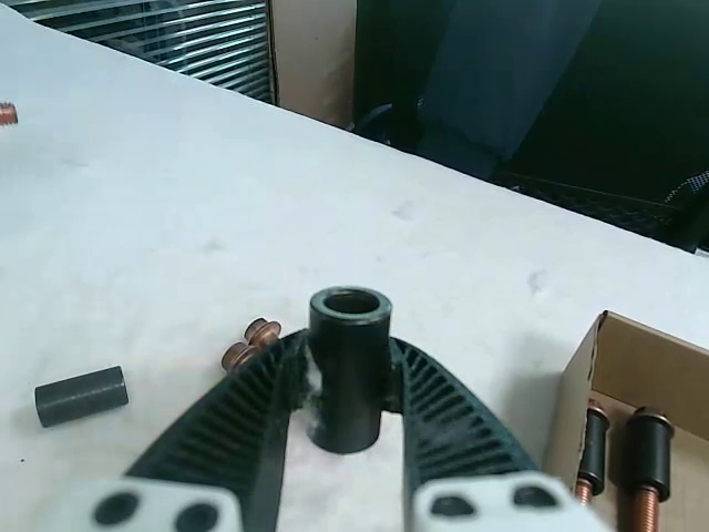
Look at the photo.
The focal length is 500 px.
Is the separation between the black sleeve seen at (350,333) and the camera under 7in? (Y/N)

Y.

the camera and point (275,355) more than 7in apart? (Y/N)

N.

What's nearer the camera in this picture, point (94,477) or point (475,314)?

Point (94,477).

